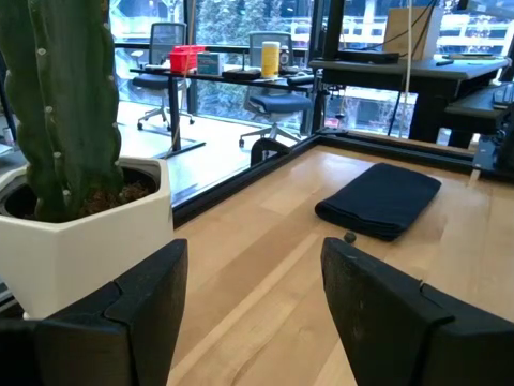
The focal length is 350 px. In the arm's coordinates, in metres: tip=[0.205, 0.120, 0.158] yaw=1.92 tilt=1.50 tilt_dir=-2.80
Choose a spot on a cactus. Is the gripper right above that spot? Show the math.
Cactus: at (54, 35)
Spot straight below the gripper: below the picture
Error right in the picture ≈ -0.110 m
Error up in the picture ≈ 0.122 m
Picture right, in the arm's axes = (cos(yaw), sin(yaw)) = (cos(1.92), sin(1.92)) = (-0.342, 0.940)
Picture up, in the arm's axes = (-sin(yaw), cos(yaw)) = (-0.940, -0.342)
Move = error right · picture right + error up · picture up = -0.110 · (-0.342, 0.940) + 0.122 · (-0.940, -0.342) = (-0.077, -0.145) m
Target = tip + move = (0.205, 0.120) + (-0.077, -0.145) = (0.128, -0.025) m
Length of the move = √((-0.077)² + (-0.145)²) = 0.164 m
Lined up (within 0.02 m)? 0.164 ≥ 0.02, so no
